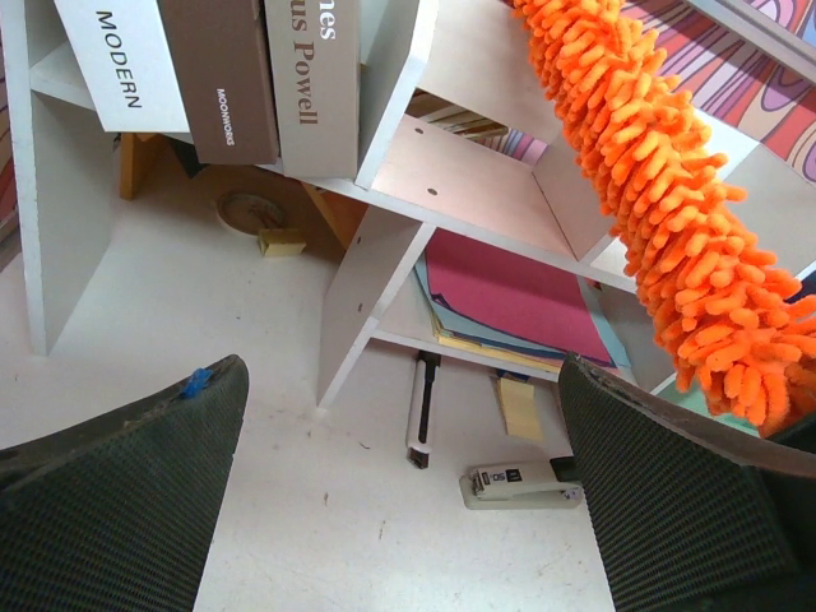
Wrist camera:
the stapler located at x=537, y=485 horizontal offset from tool tip (cm; positive means right) = 12.8
lens-to-stapler located at x=537, y=485 distance (cm) = 48.8
